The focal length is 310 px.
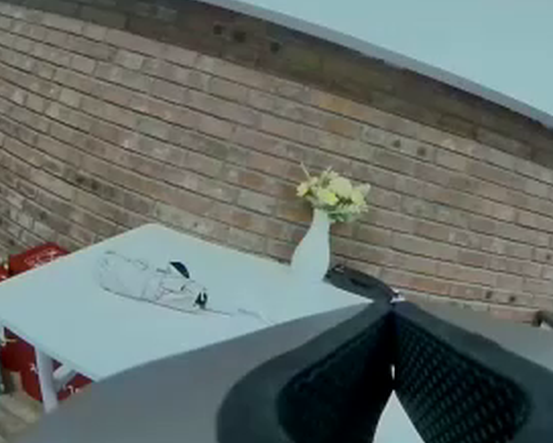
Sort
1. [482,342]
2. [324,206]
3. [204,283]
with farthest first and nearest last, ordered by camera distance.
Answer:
[324,206] > [204,283] > [482,342]

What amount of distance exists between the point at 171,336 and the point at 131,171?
24.83 inches

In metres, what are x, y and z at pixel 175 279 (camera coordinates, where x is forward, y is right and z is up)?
(0.596, -0.185, -0.107)

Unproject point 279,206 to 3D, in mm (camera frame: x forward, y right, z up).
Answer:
(930, 8, 44)

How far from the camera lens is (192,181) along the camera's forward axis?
955 millimetres

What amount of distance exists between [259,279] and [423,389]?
0.749m

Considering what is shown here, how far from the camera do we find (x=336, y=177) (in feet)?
2.685

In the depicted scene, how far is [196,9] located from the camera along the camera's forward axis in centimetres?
85.2

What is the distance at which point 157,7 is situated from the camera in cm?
86.9

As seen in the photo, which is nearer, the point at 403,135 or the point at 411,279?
the point at 403,135

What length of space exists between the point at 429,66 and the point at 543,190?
629 mm

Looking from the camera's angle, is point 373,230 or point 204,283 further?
point 373,230

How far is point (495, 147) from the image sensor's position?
79.0 cm

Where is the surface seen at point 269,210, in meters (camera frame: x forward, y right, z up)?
(0.937, -0.022, 0.032)

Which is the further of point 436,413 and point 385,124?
point 385,124

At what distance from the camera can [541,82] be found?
603 millimetres

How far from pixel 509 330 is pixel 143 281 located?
59.8 cm

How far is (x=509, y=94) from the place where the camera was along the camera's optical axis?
633 mm

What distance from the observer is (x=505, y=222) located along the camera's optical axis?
835 millimetres

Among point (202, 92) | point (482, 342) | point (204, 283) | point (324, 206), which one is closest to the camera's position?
point (482, 342)

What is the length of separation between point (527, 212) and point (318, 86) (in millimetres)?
831

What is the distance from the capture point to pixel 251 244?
0.964m

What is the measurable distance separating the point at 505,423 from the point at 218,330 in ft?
1.846
